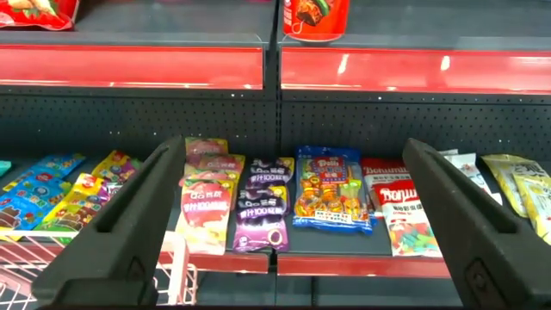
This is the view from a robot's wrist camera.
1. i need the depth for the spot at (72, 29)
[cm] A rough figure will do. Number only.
30
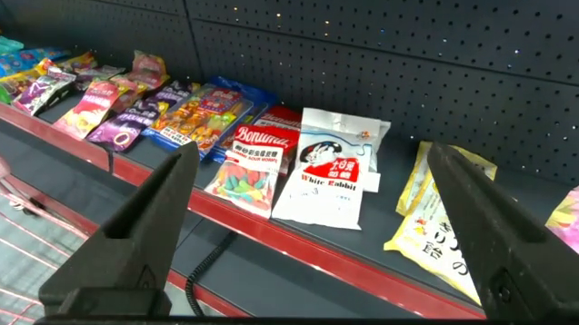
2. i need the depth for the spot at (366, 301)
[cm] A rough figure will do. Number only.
75
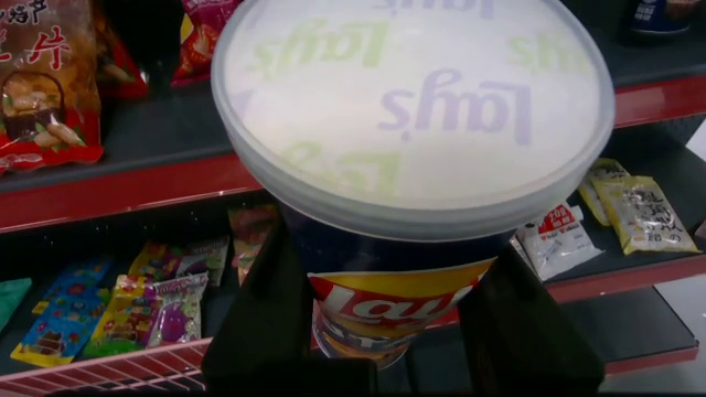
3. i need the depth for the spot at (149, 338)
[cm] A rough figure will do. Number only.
66
